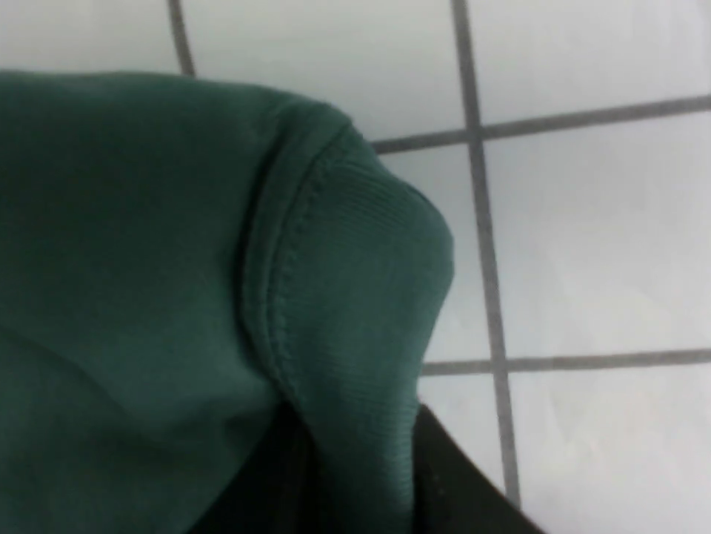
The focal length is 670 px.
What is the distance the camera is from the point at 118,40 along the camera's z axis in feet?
0.398

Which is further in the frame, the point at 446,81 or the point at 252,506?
the point at 446,81

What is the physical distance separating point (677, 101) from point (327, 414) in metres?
0.074

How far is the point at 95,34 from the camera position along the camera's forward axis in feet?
0.399

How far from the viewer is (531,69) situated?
0.114m

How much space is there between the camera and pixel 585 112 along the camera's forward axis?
0.374 ft

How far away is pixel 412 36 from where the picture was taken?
11.5cm

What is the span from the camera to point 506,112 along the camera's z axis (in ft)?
0.381

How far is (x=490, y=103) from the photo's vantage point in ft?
0.381

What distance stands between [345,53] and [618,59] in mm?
45

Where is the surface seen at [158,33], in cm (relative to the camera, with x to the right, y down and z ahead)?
(-3.5, -4.2, 12.0)

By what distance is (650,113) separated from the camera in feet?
0.366

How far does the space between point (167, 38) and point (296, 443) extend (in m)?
0.075

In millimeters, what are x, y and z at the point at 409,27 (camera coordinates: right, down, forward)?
(9, -40, 115)

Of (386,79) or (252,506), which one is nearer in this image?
(252,506)

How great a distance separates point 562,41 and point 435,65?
2.1 centimetres

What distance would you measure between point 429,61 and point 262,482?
74 millimetres

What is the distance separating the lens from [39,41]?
124mm

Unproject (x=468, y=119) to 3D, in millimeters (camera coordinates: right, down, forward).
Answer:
(19, -25, 117)
